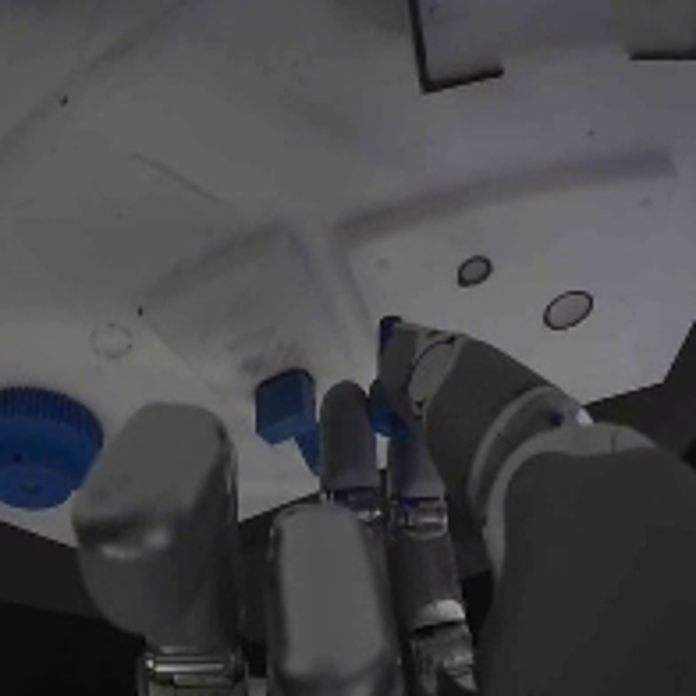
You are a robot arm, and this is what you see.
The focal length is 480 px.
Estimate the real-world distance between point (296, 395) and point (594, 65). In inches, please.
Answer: 5 inches
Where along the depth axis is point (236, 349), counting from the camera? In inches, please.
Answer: 7 inches
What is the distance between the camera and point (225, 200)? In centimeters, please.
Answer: 14 centimeters
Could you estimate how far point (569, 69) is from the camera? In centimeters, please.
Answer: 10 centimeters
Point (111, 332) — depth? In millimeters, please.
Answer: 166 millimeters
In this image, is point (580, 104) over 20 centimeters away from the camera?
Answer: no
